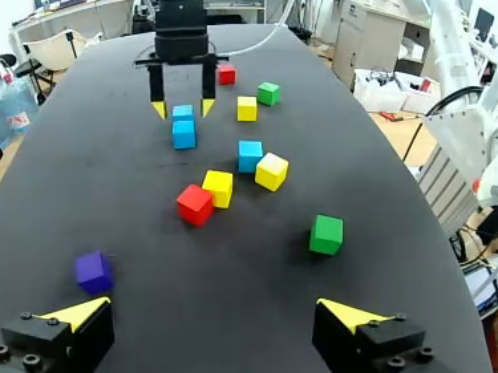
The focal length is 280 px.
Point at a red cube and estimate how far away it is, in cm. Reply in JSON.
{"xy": [194, 202], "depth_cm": 30.6}
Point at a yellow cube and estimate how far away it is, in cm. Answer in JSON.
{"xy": [218, 182], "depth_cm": 32.2}
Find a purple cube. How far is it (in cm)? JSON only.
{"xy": [94, 275], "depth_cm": 25.2}
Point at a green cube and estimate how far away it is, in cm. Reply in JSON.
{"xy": [327, 231], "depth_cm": 27.4}
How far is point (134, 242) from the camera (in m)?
0.309
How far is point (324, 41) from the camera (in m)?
2.346
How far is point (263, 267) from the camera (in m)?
0.284
